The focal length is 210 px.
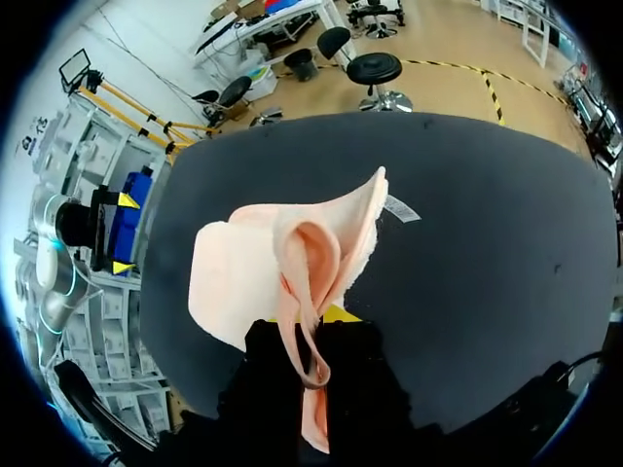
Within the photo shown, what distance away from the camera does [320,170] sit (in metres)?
0.283

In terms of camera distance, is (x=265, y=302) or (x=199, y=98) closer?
(x=265, y=302)

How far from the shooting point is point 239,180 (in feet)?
1.164

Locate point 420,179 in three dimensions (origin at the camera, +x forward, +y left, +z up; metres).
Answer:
(0.220, -0.126, 0.062)

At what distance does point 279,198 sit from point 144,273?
0.570 m

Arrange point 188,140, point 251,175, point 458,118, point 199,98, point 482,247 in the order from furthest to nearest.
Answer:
point 188,140 > point 199,98 > point 251,175 > point 458,118 > point 482,247

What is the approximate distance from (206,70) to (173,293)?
2.510 metres

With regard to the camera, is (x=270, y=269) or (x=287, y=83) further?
(x=287, y=83)

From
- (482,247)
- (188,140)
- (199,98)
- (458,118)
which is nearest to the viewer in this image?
(482,247)

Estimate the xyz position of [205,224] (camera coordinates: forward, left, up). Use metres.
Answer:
(0.370, 0.221, 0.013)

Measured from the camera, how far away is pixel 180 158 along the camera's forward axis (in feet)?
1.758

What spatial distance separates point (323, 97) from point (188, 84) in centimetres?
154.7

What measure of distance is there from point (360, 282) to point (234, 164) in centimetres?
32.9

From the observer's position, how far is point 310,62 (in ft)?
4.408

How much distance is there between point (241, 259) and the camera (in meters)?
0.261

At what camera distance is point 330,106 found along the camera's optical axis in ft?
4.357

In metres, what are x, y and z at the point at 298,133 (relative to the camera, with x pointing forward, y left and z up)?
(0.322, 0.030, 0.166)

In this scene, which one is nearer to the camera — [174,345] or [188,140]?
[174,345]

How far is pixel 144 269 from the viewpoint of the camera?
1.608 ft

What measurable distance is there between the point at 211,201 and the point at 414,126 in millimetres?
388

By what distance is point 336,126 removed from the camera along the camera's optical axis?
0.292 m

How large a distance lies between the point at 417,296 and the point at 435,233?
0.232ft

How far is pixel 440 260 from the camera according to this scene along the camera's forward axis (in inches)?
7.44
